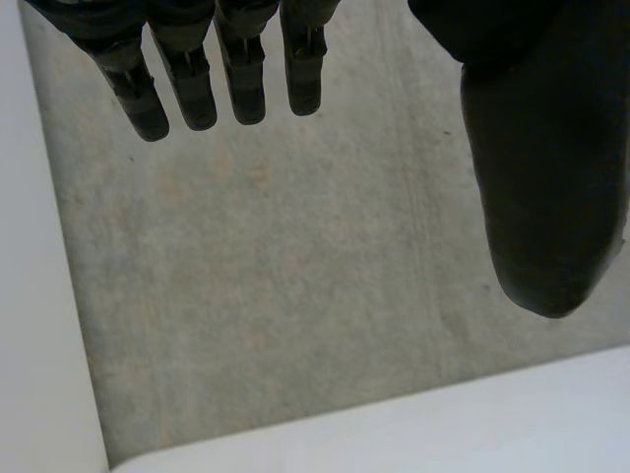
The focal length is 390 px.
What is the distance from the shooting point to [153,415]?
62.1 cm

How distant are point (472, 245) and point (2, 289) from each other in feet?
2.198

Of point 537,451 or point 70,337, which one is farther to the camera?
point 70,337

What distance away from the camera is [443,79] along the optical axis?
2.140ft

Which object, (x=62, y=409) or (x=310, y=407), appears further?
(x=310, y=407)

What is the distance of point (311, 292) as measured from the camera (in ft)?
2.097

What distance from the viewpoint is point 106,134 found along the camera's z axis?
23.98 inches

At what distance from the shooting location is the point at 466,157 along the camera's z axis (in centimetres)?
65.8

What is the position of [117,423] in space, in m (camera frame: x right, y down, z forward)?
(-0.319, 0.295, 0.617)

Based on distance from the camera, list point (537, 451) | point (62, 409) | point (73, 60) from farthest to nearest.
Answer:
1. point (73, 60)
2. point (62, 409)
3. point (537, 451)

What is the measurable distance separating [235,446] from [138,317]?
0.253m

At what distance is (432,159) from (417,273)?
19.5 centimetres

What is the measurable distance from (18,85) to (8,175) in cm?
16.2

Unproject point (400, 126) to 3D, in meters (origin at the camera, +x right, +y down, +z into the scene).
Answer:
(0.141, -0.190, 0.647)

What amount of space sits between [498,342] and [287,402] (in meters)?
0.376

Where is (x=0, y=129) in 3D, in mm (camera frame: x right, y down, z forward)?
(-409, -143, 496)

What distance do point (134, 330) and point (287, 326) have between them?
0.246 m

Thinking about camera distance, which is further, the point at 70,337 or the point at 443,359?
the point at 443,359

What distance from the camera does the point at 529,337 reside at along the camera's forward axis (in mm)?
672

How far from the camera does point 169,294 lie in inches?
24.45

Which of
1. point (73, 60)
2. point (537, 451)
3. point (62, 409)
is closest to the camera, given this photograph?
point (537, 451)

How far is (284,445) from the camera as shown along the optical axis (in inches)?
22.05

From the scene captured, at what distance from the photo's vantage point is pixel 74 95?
0.604 meters
